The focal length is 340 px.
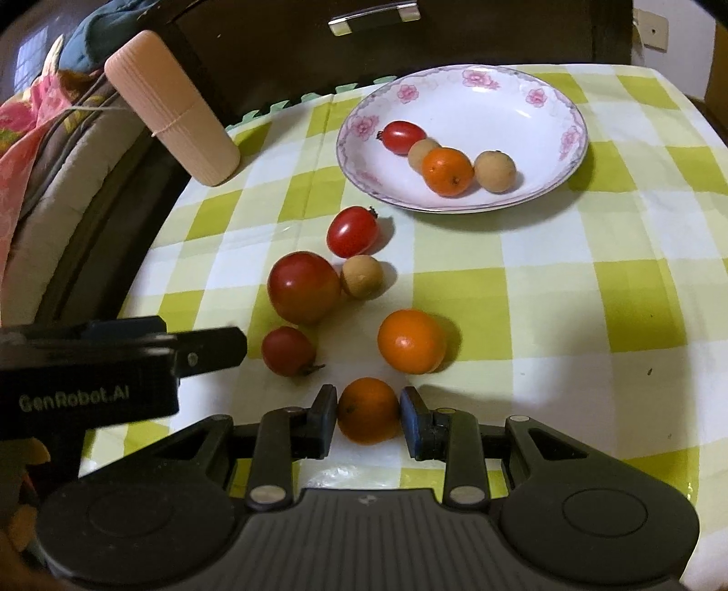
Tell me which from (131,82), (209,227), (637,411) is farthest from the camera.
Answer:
(209,227)

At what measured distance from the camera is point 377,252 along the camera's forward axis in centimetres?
21.9

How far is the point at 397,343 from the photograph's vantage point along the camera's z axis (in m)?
0.16

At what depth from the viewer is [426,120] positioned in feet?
0.82

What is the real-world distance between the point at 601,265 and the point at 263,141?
344 millimetres

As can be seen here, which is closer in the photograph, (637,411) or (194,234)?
(637,411)

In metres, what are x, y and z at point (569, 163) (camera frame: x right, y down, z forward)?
(0.122, -0.092, 0.163)

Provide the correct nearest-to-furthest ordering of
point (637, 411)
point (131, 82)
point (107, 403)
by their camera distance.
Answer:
point (107, 403) < point (637, 411) < point (131, 82)

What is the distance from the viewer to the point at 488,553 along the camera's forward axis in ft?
0.13

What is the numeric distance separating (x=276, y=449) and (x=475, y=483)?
0.148ft

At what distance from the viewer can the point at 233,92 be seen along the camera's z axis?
0.35 metres

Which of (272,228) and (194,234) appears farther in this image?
(194,234)

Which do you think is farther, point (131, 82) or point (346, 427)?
point (131, 82)

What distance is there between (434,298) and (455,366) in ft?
0.14

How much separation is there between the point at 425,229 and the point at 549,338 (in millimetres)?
105

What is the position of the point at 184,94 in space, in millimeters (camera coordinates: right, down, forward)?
(-164, -199, 224)

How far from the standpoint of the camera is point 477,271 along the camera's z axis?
191mm

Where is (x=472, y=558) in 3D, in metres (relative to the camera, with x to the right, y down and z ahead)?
(0.016, 0.037, 0.040)

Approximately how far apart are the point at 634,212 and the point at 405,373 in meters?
0.19

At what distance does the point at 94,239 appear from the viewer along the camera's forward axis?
268 mm

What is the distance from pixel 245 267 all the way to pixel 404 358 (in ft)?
0.51

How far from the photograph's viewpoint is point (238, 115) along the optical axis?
382 millimetres

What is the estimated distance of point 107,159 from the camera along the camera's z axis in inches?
10.49
